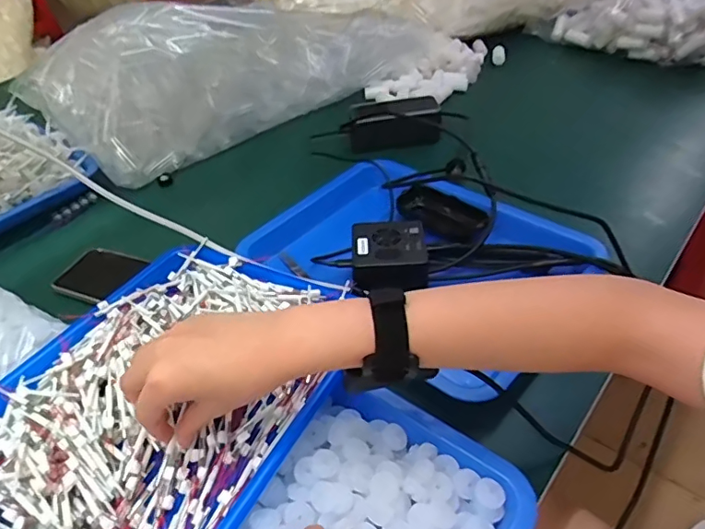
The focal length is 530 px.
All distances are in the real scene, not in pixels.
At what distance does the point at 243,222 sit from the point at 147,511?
1.710 ft

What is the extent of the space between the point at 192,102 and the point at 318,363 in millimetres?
564

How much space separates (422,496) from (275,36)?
732 mm

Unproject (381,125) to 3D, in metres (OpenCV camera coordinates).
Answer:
(0.040, -0.201, 0.797)

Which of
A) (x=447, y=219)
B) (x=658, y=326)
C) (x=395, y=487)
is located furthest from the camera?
(x=447, y=219)

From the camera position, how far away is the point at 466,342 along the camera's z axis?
1.138 feet

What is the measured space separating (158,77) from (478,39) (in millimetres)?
610

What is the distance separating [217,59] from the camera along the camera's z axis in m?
0.792

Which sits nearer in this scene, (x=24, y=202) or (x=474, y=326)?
(x=474, y=326)

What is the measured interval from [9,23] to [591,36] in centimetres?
239.0

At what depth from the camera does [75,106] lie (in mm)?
783

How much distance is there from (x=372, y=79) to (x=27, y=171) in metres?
0.560

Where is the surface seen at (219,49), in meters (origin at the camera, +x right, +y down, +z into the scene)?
(-0.198, -0.315, 0.797)

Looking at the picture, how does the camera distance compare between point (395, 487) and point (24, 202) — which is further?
point (24, 202)

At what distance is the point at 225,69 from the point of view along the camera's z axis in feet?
2.599

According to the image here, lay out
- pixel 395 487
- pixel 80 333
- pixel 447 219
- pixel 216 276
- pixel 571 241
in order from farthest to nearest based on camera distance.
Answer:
pixel 447 219 → pixel 571 241 → pixel 216 276 → pixel 80 333 → pixel 395 487

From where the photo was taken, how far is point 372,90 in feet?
3.074

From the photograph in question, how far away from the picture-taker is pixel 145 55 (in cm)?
76.0

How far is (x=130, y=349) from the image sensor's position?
0.426m

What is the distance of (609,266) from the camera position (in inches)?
21.36

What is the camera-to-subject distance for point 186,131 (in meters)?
0.768

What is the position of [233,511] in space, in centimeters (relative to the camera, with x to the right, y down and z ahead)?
(-8.3, 17.2, 35.3)

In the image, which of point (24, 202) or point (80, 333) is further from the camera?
point (24, 202)
